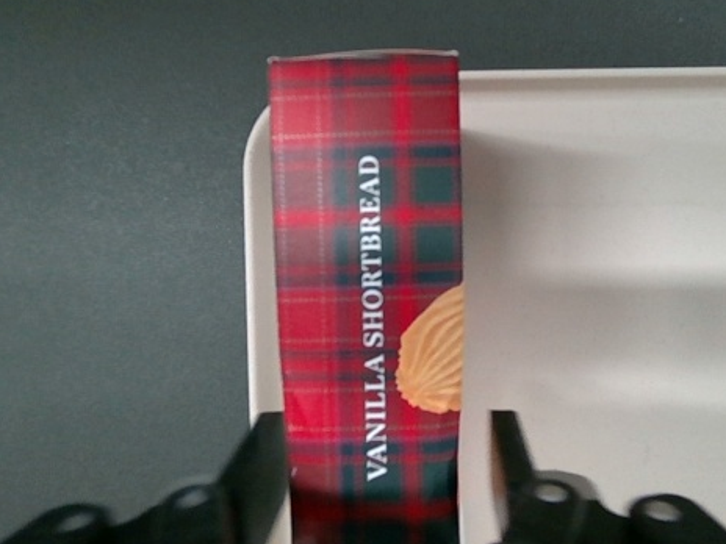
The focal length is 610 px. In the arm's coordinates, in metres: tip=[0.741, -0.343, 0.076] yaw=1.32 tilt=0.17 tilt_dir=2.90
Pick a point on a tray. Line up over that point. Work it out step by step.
Tray: pixel (695, 241)
Spot straight below the gripper: (381, 432)
Offset right in the picture ≈ 0.114 m
Offset up in the picture ≈ 0.050 m
Picture right, in the arm's axes = (cos(yaw), sin(yaw)) = (cos(1.32), sin(1.32)) = (0.248, 0.969)
Picture up, in the arm's axes = (-sin(yaw), cos(yaw)) = (-0.969, 0.248)
Move = offset right * picture right + offset up * picture up = 0.114 * (0.248, 0.969) + 0.050 * (-0.969, 0.248) = (-0.020, 0.123) m
New position = tip + move = (0.741, -0.343) + (-0.020, 0.123) = (0.721, -0.220) m
Distance to move = sqrt((-0.020)^2 + 0.123^2) = 0.125 m
Lined up before the move (within 0.02 m)? 0.125 >= 0.02, so no
